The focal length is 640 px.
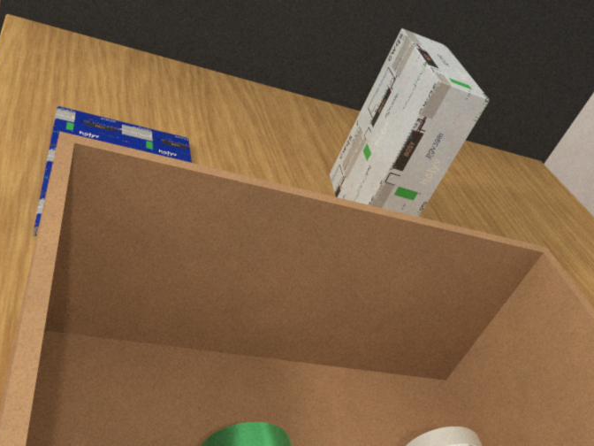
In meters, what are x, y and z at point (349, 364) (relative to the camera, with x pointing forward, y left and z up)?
(0.581, -0.048, -0.128)

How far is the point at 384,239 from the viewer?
0.496m

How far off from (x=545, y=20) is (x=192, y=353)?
35.55 inches

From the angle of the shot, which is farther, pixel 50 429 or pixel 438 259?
pixel 438 259

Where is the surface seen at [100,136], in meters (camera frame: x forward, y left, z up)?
(0.718, 0.219, 0.096)

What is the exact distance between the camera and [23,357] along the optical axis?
0.858ft

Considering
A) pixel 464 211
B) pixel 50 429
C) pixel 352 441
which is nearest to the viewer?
pixel 50 429

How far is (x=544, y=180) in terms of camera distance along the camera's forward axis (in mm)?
1225

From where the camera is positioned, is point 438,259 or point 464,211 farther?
point 464,211

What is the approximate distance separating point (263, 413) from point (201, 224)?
0.534 feet

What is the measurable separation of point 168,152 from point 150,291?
0.298m

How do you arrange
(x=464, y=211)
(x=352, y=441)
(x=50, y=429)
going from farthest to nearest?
(x=464, y=211), (x=352, y=441), (x=50, y=429)

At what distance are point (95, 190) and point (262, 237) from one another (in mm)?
122

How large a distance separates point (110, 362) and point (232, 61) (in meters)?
0.644

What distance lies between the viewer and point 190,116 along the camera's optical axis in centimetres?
86.6

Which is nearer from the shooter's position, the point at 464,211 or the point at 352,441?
the point at 352,441

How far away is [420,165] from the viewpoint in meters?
0.709

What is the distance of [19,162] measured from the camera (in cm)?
64.4

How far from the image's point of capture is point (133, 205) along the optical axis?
434 millimetres

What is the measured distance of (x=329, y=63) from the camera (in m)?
1.061

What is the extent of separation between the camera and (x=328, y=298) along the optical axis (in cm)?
52.4

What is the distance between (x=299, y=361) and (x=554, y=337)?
214 millimetres

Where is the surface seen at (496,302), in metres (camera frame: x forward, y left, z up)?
(0.567, -0.177, -0.070)
